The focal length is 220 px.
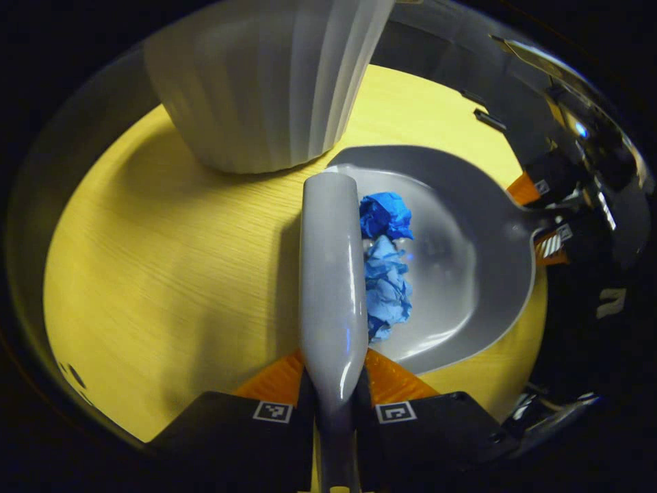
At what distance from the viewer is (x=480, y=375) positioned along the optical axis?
0.136m

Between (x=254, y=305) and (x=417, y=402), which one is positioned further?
(x=254, y=305)

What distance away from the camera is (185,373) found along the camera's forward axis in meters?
0.117

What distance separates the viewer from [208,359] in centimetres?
12.7

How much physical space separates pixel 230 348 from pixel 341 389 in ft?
0.301

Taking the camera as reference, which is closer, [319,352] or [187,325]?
[319,352]

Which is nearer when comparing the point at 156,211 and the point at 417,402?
the point at 417,402

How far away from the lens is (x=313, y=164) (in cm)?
19.7

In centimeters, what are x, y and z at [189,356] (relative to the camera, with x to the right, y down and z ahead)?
(-10.9, 9.6, 12.5)

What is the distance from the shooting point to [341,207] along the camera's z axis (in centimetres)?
12.3

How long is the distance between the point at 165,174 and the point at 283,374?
23.9 cm

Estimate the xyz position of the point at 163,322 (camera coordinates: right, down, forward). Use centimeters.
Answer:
(-13.4, 6.9, 13.0)

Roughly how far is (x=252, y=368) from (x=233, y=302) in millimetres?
58

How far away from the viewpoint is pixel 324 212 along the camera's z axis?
122 millimetres

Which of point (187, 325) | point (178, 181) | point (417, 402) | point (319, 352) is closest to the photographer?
point (417, 402)

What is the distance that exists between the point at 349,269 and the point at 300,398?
77mm

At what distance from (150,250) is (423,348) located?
0.802 feet

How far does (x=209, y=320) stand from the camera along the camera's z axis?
0.139 meters

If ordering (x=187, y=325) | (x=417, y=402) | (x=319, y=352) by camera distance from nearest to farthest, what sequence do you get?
(x=417, y=402), (x=319, y=352), (x=187, y=325)

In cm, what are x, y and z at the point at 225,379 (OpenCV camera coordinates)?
(-7.9, 11.3, 12.3)

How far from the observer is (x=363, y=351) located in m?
0.100

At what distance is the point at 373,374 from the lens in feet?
0.317
